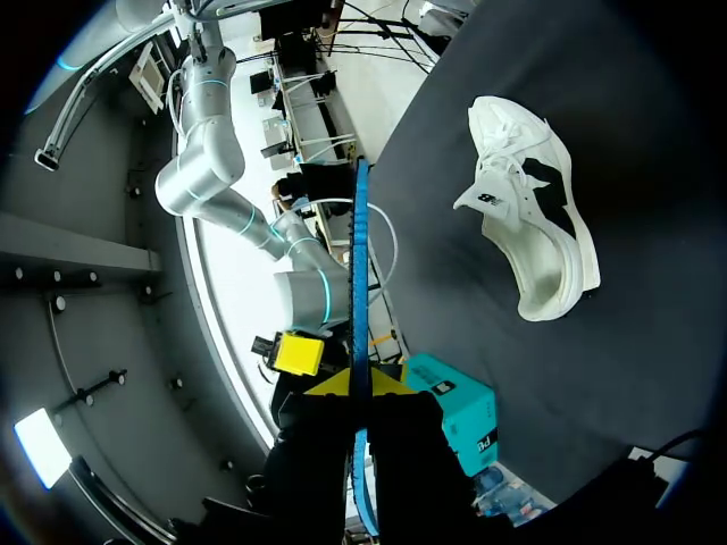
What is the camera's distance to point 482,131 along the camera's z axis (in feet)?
0.76

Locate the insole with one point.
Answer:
(360, 262)

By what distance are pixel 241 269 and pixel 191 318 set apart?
1.00 metres

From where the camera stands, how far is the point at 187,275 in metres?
2.56

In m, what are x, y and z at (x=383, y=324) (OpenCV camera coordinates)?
(0.325, 0.683, 3.532)

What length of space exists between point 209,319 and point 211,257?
91.0 cm

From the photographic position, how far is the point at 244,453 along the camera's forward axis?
2.59 meters

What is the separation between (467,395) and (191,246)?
133.92 inches

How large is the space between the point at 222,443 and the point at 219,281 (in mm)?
2467

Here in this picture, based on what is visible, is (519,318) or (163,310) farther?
(163,310)

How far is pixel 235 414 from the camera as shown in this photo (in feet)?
8.68

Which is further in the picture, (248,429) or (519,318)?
(248,429)

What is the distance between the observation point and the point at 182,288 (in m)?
2.53

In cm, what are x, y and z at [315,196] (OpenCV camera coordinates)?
(-44.5, -78.2, 218.3)

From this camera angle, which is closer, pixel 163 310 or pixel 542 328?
pixel 542 328

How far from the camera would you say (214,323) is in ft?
8.78

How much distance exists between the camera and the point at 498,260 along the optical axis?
370 millimetres

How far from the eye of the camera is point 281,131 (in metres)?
3.07
